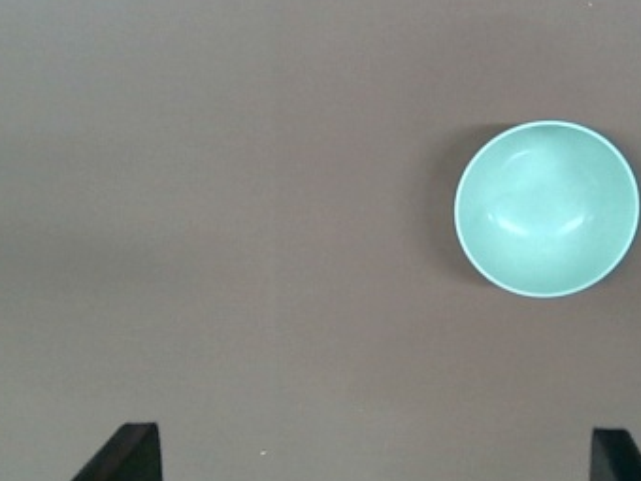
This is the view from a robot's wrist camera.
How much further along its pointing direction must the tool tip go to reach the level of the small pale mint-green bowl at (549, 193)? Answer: 0.417 meters.
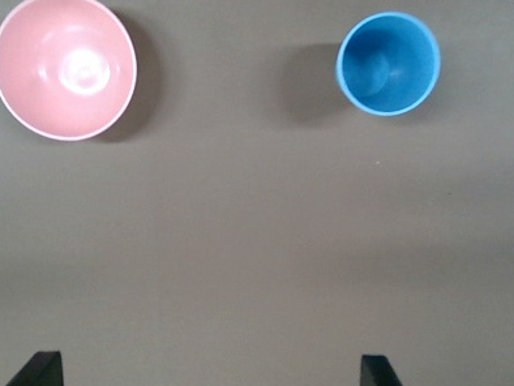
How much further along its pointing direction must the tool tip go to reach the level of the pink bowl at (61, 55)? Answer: 0.365 meters.
